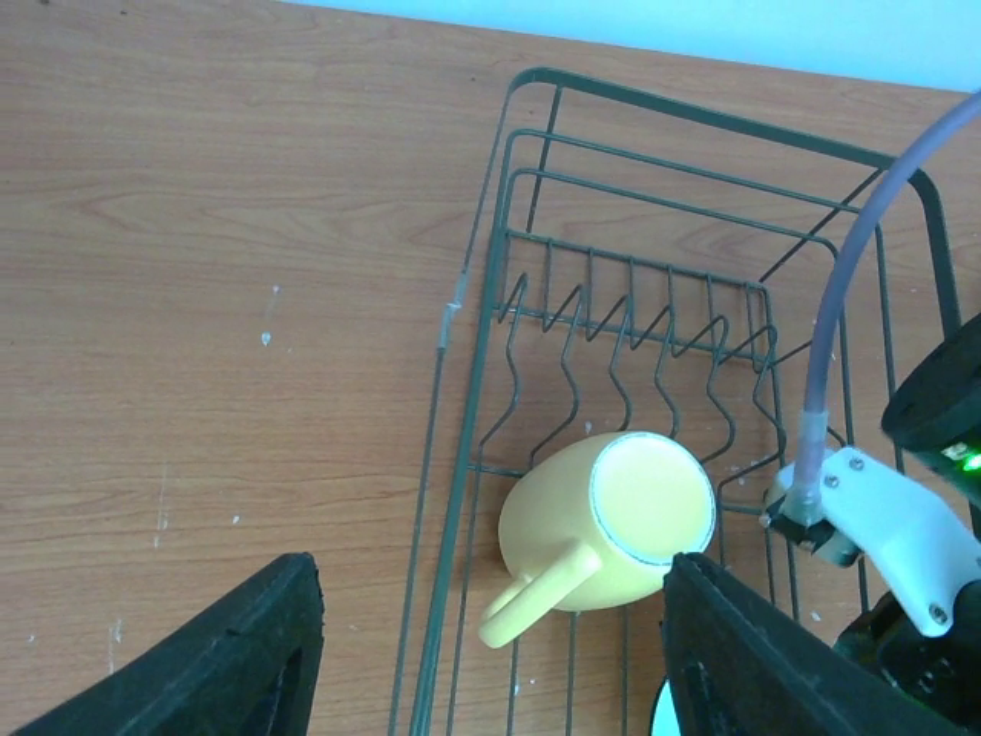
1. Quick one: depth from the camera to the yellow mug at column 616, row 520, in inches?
9.4 in
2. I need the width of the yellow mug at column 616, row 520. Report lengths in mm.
71 mm
